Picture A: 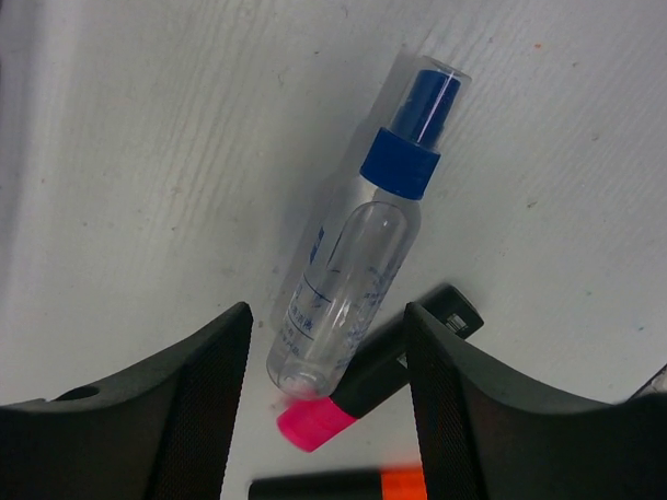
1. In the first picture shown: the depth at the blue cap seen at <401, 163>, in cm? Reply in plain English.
12.9cm from the camera.
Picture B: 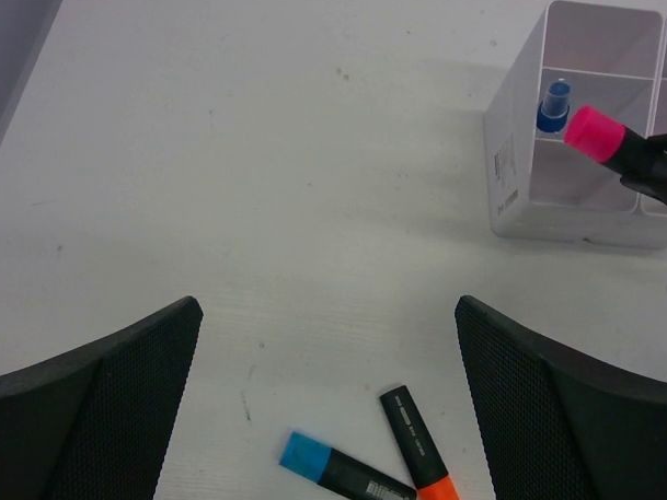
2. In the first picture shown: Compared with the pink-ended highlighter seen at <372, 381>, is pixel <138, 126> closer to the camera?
Yes.
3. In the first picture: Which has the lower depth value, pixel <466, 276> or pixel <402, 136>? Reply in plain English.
Pixel <402, 136>, it seems.
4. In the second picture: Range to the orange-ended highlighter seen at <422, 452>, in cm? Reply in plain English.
31.7cm or so.
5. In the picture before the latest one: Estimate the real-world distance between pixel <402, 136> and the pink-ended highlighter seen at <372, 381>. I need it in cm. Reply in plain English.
It's about 10.6cm.
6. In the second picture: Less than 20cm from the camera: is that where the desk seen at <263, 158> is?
No.
